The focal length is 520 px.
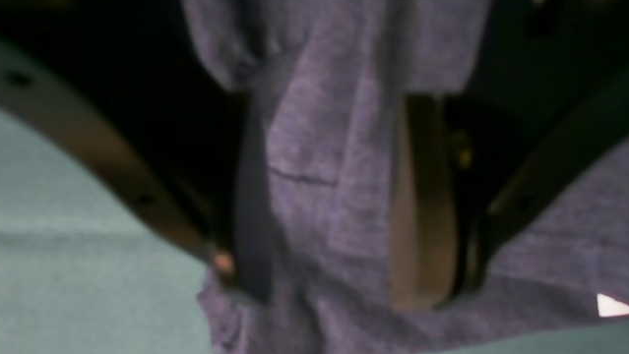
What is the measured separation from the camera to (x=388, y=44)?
0.176 meters

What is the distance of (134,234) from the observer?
0.832 feet

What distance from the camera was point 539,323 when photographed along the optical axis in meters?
0.221

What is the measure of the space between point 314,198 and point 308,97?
0.129ft

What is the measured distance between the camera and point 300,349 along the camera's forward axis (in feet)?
0.742

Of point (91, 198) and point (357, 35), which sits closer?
point (357, 35)

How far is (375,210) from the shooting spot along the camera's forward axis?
0.201 metres

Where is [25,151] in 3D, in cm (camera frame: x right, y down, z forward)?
(-13.5, -1.1, 25.6)

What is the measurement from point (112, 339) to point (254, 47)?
0.160 meters

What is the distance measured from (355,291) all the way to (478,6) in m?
0.122

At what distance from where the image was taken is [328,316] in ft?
0.742

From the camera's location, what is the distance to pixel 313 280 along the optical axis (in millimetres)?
225

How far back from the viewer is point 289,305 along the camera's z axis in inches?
8.81

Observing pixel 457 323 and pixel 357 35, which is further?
pixel 457 323

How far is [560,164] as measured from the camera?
0.227ft

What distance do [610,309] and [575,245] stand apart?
1.49 inches

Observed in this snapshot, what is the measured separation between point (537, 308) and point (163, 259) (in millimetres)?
173

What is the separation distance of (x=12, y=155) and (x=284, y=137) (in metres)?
0.144

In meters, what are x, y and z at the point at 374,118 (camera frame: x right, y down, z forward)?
(0.020, -0.020, 0.180)

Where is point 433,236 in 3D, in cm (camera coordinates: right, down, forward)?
(1.9, 0.9, 8.1)
